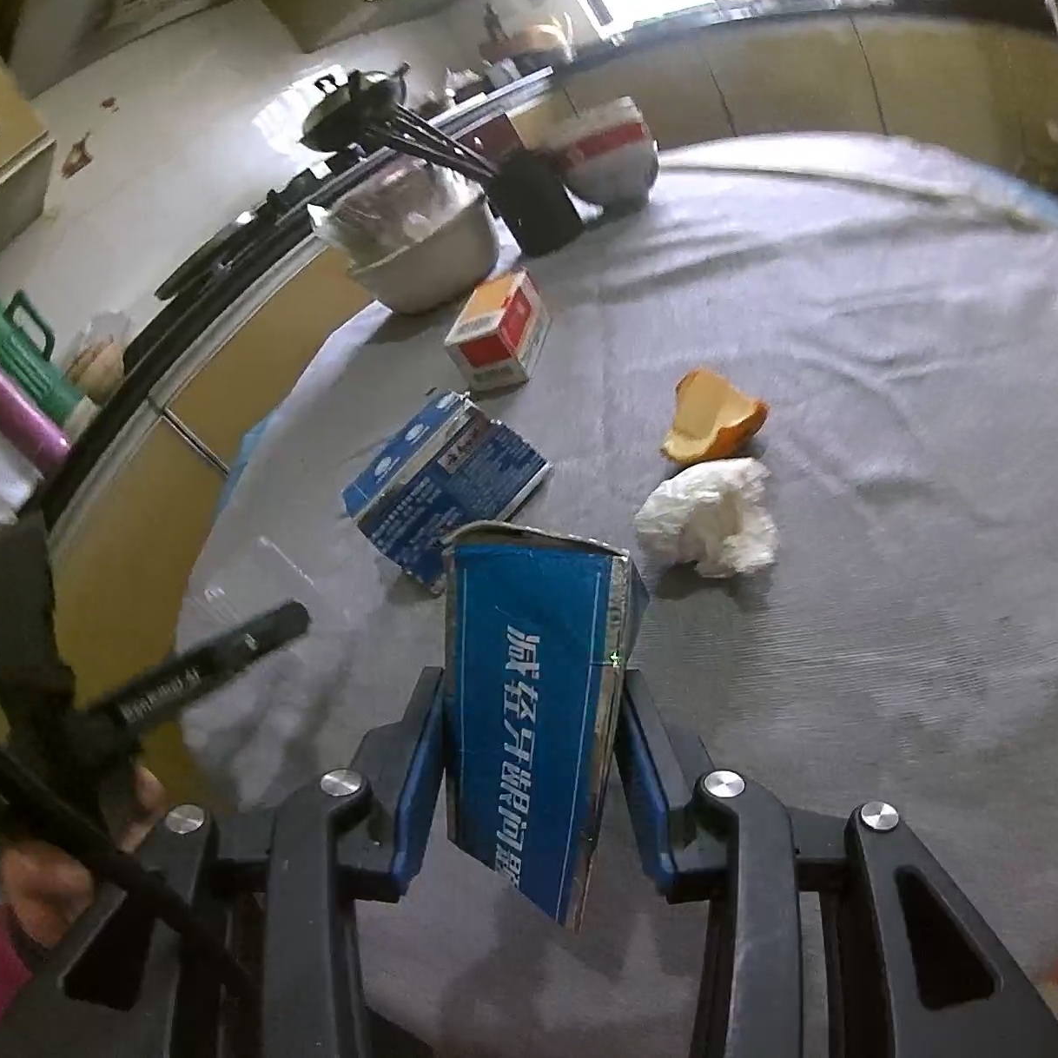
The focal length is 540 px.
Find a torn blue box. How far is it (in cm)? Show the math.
Pixel: (445, 474)
Endpoints: (378, 550), (504, 424)
Apparent size = √((504 − 378)² + (550 − 424)²) = 178 px
Real size ≈ 8.7 cm
Depth = focal length × real size / apparent size = 540 × 8.7 / 178 = 26.4 cm
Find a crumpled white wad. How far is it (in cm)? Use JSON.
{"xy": [710, 514], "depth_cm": 18.2}
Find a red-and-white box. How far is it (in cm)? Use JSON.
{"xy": [498, 328], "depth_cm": 32.3}
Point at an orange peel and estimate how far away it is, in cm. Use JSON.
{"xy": [716, 417], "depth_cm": 21.6}
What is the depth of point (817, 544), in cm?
18.7
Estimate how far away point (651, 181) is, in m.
0.456
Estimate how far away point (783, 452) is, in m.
0.220
